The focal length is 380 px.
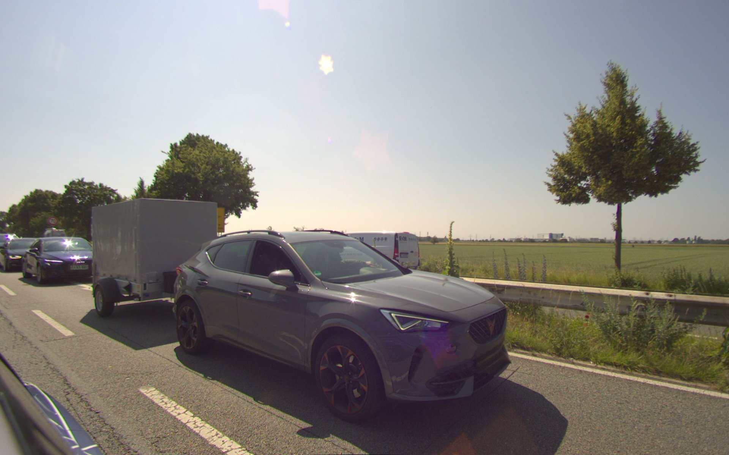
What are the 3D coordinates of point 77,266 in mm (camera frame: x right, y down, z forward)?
(-8861, 1224, 11917)

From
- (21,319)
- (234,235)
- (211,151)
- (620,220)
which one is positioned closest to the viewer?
(234,235)

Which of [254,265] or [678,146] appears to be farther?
[678,146]

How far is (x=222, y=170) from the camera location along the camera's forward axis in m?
36.5

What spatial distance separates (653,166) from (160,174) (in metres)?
41.3

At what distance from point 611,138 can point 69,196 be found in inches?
3071

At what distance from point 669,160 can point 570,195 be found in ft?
12.8

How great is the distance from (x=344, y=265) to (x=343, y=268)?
4cm

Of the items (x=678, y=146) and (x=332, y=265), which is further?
(x=678, y=146)

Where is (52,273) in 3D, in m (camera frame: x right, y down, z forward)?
(-9.28, 1.39, 11.48)

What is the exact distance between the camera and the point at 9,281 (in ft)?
42.6

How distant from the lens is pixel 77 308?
797 centimetres

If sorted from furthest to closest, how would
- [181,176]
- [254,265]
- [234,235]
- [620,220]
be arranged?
[181,176] > [620,220] > [234,235] > [254,265]

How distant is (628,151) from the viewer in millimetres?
16222

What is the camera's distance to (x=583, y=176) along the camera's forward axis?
1763 cm

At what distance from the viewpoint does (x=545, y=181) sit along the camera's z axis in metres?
19.4

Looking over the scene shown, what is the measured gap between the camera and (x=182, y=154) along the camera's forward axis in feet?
117

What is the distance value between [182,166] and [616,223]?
1405 inches

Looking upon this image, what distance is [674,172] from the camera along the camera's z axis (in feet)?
50.4

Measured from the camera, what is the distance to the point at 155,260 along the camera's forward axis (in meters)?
6.41

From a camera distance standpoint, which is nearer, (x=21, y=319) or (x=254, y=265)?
(x=254, y=265)

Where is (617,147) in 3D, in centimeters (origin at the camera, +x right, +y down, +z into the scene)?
(1103, -325, 1613)

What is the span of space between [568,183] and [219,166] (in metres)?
31.5
